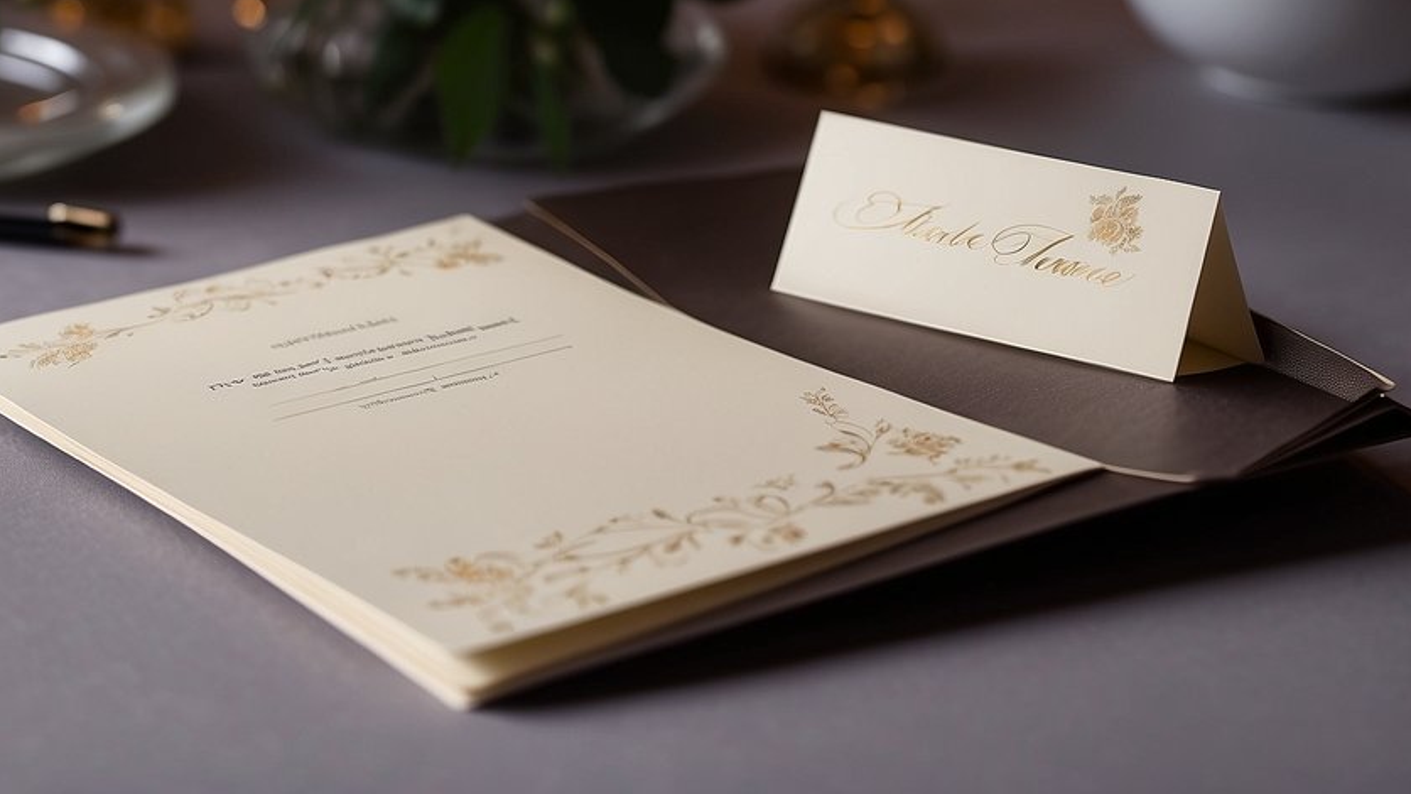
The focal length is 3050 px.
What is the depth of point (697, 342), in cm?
60.1
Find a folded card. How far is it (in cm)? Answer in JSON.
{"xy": [1018, 252], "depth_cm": 59.8}
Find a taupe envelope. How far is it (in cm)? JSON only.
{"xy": [969, 372], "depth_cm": 58.8}
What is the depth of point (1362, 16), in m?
0.738
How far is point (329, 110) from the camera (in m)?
0.745
